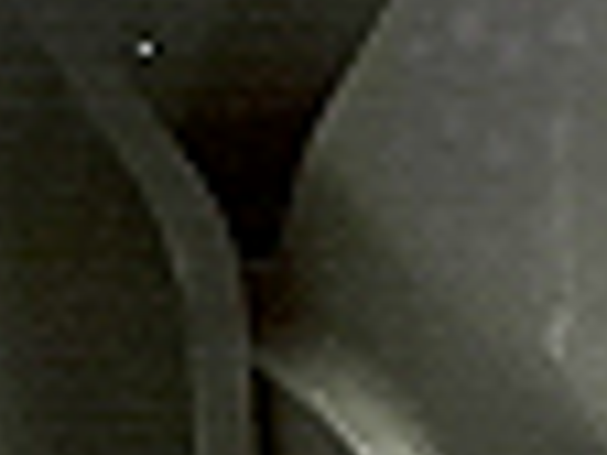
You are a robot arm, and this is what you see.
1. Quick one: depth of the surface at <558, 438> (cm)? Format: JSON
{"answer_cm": 13}
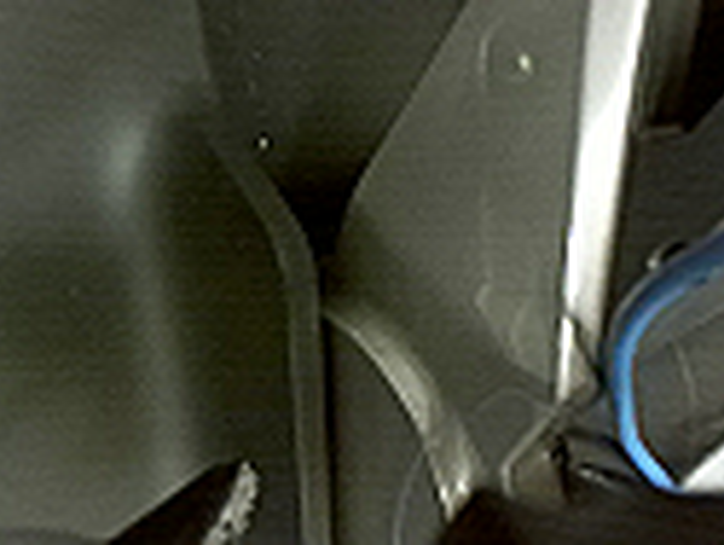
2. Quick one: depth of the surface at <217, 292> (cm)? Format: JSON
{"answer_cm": 15}
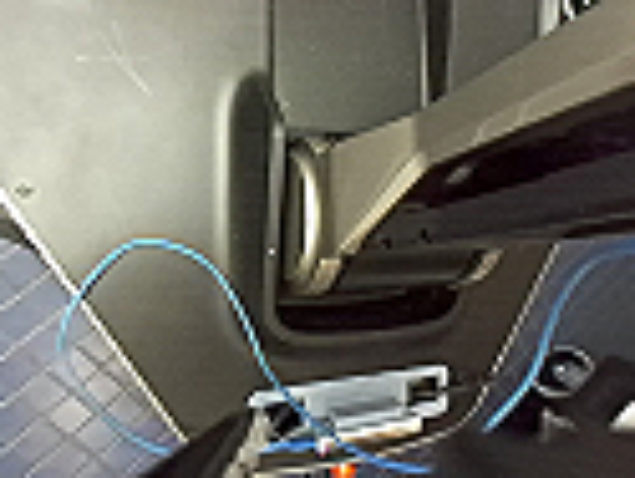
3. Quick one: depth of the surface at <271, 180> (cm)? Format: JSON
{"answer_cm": 35}
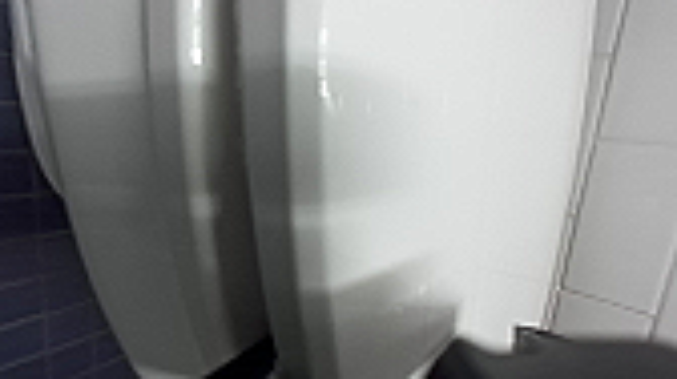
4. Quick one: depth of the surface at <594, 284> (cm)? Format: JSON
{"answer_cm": 37}
